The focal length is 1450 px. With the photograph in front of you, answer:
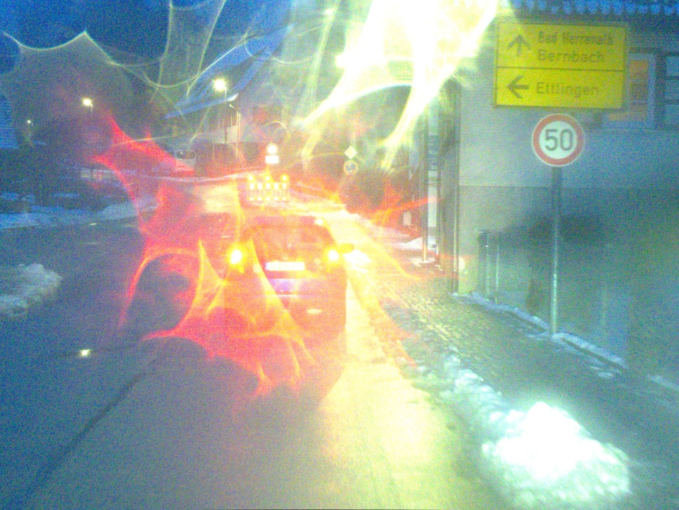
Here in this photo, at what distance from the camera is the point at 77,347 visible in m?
16.7

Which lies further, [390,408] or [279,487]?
[390,408]

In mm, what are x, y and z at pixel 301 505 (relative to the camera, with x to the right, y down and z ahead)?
(-203, 1349, 7878)

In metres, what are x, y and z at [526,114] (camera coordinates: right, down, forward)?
(2.10, -1.56, 16.31)

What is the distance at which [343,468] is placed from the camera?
8.87 m

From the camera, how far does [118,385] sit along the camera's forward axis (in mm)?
13029

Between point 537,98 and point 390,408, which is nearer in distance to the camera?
point 390,408

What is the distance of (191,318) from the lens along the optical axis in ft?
61.7

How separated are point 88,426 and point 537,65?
783 centimetres

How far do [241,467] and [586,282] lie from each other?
26.1ft

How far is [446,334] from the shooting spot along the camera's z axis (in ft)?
56.4

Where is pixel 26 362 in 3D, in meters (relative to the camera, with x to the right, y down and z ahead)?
(-3.21, 1.09, 14.83)

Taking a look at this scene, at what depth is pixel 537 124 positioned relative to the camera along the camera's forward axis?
16309 mm

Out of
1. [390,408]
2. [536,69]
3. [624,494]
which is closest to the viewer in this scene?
[624,494]

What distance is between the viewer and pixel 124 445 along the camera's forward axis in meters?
9.86

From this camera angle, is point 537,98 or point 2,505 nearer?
point 2,505

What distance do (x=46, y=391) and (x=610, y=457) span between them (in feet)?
20.5

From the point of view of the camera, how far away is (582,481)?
7659mm

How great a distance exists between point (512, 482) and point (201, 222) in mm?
11174

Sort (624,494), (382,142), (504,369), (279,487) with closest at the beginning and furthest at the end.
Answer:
(624,494)
(279,487)
(504,369)
(382,142)

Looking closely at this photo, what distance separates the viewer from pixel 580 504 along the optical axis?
7457 mm

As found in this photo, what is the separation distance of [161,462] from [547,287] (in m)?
10.1

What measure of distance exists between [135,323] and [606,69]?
24.2 feet
